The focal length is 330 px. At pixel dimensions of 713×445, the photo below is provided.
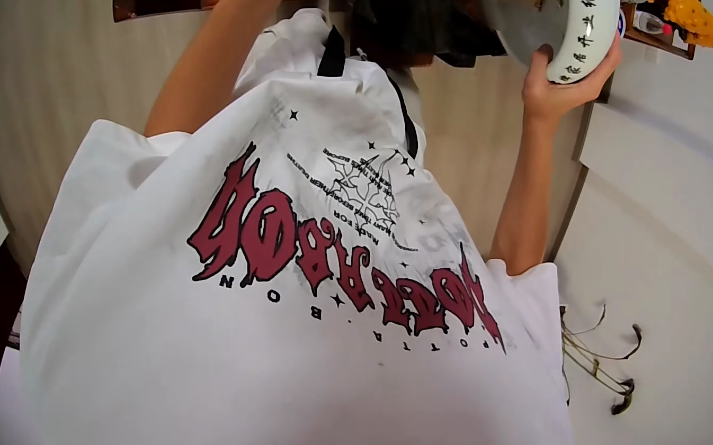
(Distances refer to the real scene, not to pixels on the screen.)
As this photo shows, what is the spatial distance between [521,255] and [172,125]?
44.2 cm

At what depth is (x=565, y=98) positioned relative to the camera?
275 mm

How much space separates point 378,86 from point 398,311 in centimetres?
28.3

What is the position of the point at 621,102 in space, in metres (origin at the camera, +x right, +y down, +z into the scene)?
(1.697, -0.734, 1.481)

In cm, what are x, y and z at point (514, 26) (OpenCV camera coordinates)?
(18.9, -23.9, 31.1)

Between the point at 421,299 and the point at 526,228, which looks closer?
the point at 421,299

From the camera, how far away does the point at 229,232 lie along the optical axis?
0.189 meters

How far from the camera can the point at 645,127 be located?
1.287 m

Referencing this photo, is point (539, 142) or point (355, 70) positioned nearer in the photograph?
point (539, 142)

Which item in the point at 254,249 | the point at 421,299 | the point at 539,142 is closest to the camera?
the point at 254,249

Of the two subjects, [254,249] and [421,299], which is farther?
[421,299]

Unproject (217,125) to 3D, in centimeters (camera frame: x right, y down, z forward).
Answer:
(-9.2, -6.0, 19.2)

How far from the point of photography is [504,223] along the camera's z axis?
16.63 inches

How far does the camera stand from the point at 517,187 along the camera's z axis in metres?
0.387

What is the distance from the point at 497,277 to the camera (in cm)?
38.5

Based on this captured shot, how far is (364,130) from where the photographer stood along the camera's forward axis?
0.321 metres

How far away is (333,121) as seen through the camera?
11.71 inches

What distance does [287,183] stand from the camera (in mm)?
247

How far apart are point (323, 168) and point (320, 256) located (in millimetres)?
100

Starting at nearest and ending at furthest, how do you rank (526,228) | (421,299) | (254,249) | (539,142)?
(254,249)
(421,299)
(539,142)
(526,228)

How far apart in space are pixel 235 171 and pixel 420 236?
0.781ft

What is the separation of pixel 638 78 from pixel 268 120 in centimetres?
225.5

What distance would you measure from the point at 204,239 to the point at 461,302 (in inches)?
8.56
